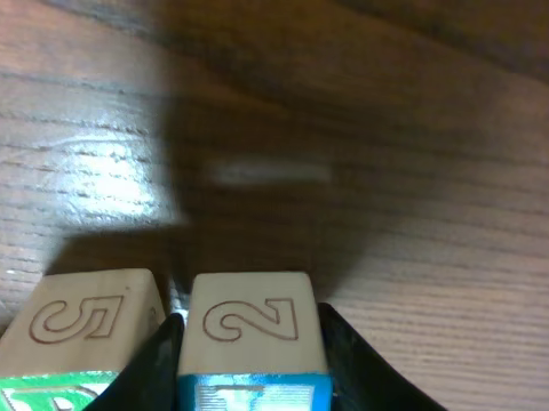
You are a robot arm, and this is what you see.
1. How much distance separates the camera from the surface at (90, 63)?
From the lens, the surface at (90, 63) is about 6.8 cm away.
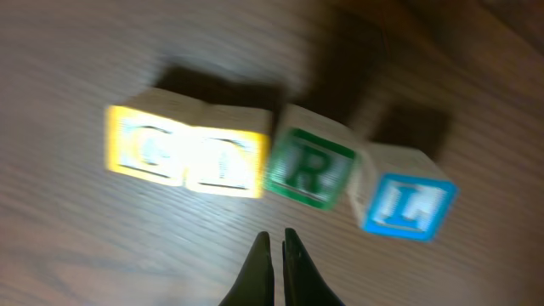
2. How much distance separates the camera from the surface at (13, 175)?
From the lens, the surface at (13, 175) is about 15.4 cm away.
